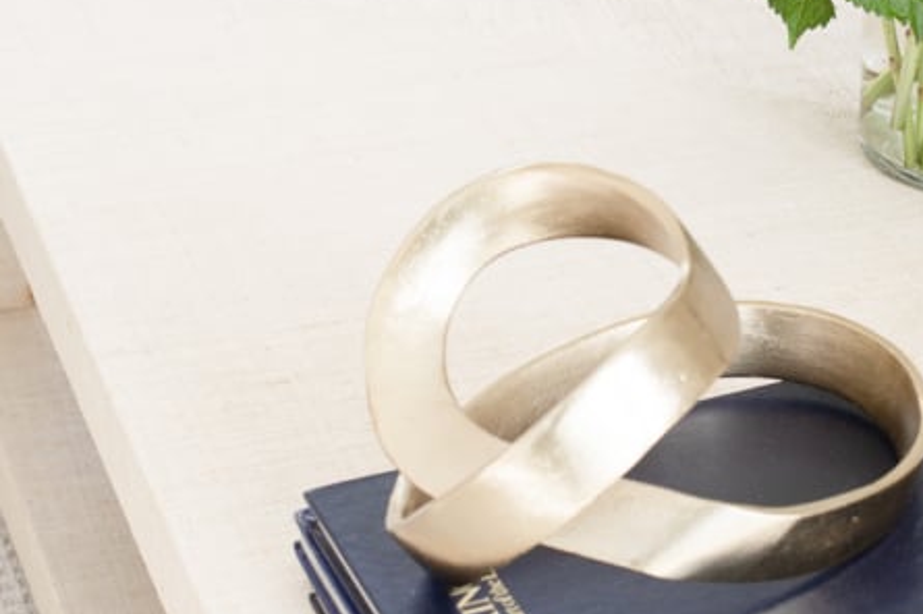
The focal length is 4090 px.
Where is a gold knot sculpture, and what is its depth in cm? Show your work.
Location: (608, 403)
Edges: (364, 347), (917, 467)
Size in pixels = √((917 - 364)² + (467 - 347)²) = 566 px
Actual size ≈ 29.1 cm
Distance = focal length · actual size / size in pixels = 4090 · 29.1 / 566 = 210.3 cm
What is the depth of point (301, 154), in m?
2.539
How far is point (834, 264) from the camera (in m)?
2.435
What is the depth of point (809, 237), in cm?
246.2
